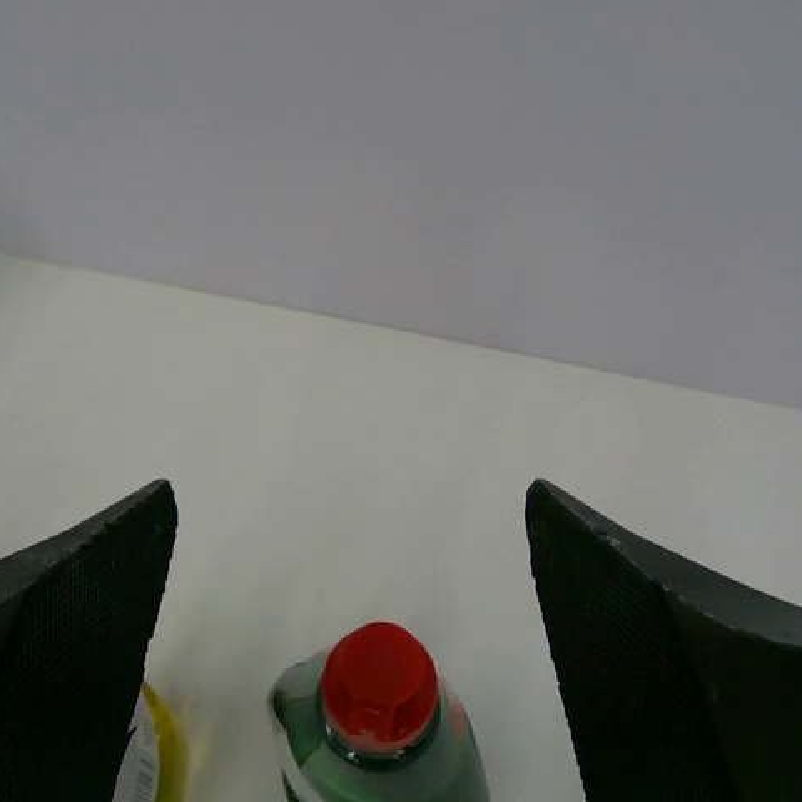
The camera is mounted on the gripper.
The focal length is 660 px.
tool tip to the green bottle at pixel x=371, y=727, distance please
~60mm
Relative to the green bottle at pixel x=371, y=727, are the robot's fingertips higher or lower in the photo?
Higher
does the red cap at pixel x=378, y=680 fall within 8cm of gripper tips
Yep
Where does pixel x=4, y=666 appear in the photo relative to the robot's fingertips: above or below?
Below
